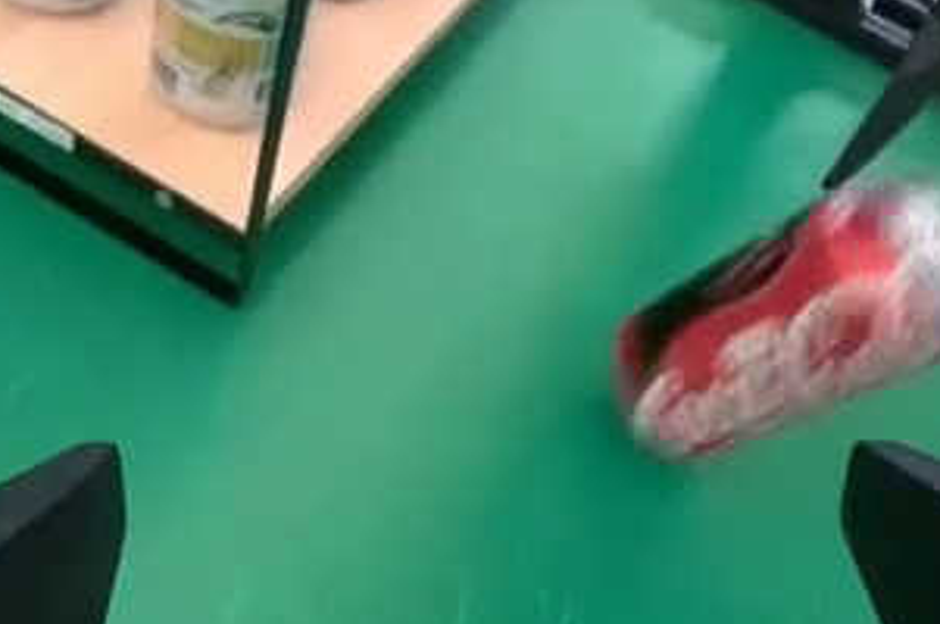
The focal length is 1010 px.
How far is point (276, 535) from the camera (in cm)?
35.5
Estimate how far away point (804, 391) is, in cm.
33.6
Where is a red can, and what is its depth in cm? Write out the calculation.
Location: (844, 301)
Opposite edges: (764, 239), (837, 398)
Size in pixels = sqrt((837 - 764)^2 + (398 - 239)^2) = 175 px
True size: about 5.7 cm
Distance from the camera = focal length * true size / size in pixels = 1010 * 5.7 / 175 = 32.9 cm
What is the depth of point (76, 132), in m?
0.381
